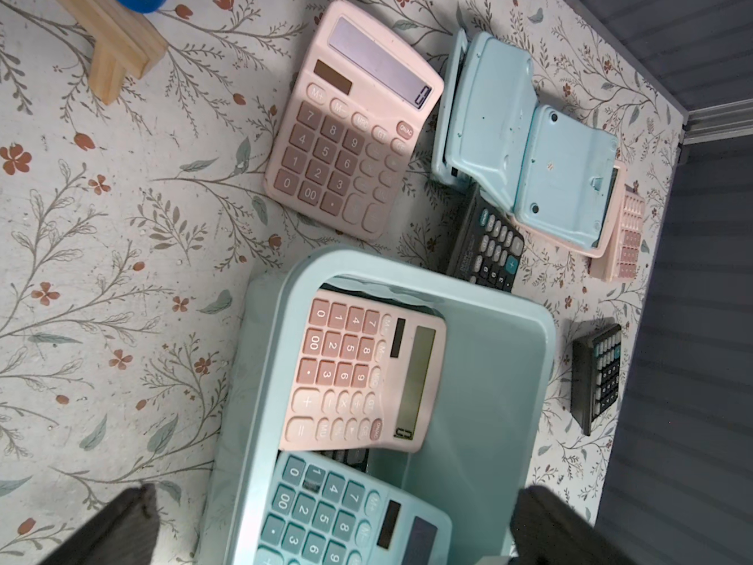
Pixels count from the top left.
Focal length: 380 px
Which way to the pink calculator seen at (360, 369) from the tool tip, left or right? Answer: right
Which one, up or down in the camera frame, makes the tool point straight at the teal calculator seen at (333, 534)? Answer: down
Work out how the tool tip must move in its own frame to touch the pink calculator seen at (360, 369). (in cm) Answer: right by 2.6 centimeters / down by 10.5 centimeters / forward by 18.6 centimeters
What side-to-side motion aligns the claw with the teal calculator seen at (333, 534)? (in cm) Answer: right by 0.3 centimeters
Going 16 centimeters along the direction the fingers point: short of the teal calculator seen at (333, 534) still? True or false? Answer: false
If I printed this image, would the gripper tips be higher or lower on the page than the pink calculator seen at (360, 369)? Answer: lower
